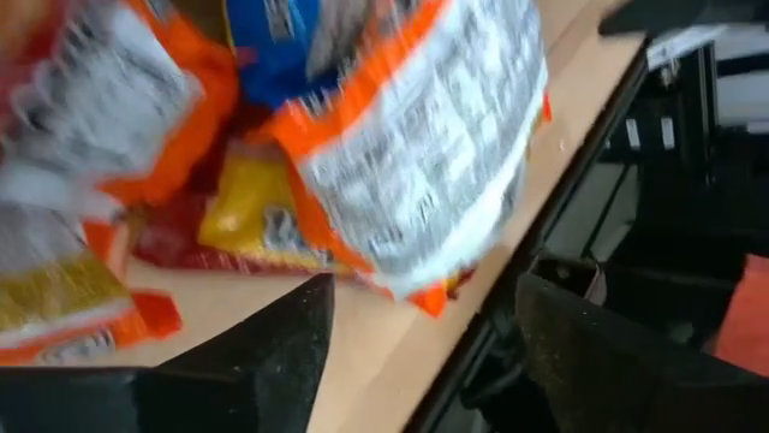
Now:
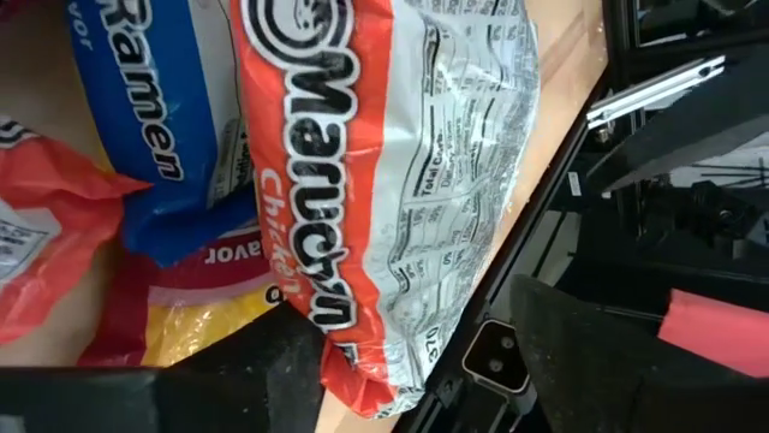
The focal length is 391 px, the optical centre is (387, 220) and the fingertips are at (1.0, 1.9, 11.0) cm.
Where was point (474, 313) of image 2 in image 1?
[528, 247]
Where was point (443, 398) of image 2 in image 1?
[500, 326]
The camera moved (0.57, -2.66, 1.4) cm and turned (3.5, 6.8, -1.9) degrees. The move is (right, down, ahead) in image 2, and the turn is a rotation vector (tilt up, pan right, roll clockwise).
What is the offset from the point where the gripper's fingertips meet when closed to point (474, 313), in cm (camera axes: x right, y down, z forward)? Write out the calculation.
Match in image 1: (528, 247)
Lens distortion: small
Corrected for the turn = (528, 247) rotated by (-3.5, -6.8, 1.9) degrees = (477, 274)
Shift in y = 274 − 313 = -39 px
Pixels from centre = 274 − 220 = 54 px
Depth = (focal length × move down − pixels from centre × move ahead) ÷ shift = (391 × (-2.66) − 54 × 1.4) ÷ (-39) = (-1040.06 − 75.6) ÷ (-39) = -1115.66 ÷ (-39) = 28.6 cm
Right of the camera = (x − centre x) × depth ÷ focal length = (474 − 387) × 28.6 ÷ 391 = 6.4 cm
Down from the camera = (y − centre y) × depth ÷ focal length = (313 − 220) × 28.6 ÷ 391 = 6.8 cm
From the fingertips = (right, down, depth) − fingertips = (6.4, 6.8, 28.6) − (1.0, 1.9, 11.0) = (5.4, 4.9, 17.6) cm
Between the fingers? no
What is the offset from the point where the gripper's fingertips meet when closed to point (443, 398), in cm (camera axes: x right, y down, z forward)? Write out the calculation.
Match in image 1: (500, 326)
Lens distortion: small
Corrected for the turn = (500, 326) rotated by (-3.5, -6.8, 1.9) degrees = (449, 352)
Shift in y = 352 − 398 = -46 px
Pixels from centre = 352 − 220 = 132 px
Depth = (focal length × move down − pixels from centre × move ahead) ÷ shift = (391 × (-2.66) − 132 × 1.4) ÷ (-46) = (-1040.06 − 184.8) ÷ (-46) = -1224.86 ÷ (-46) = 26.6 cm
Right of the camera = (x − centre x) × depth ÷ focal length = (443 − 387) × 26.6 ÷ 391 = 3.8 cm
Down from the camera = (y − centre y) × depth ÷ focal length = (398 − 220) × 26.6 ÷ 391 = 12.1 cm
From the fingertips = (right, down, depth) − fingertips = (3.8, 12.1, 26.6) − (1.0, 1.9, 11.0) = (2.8, 10.2, 15.6) cm
Between the fingers? no
